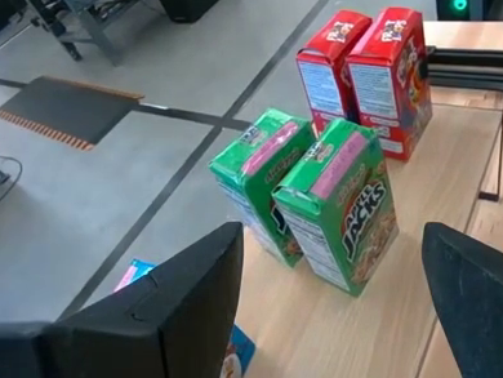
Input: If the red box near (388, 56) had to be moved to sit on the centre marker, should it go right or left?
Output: left
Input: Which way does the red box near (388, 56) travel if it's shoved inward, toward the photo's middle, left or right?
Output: left
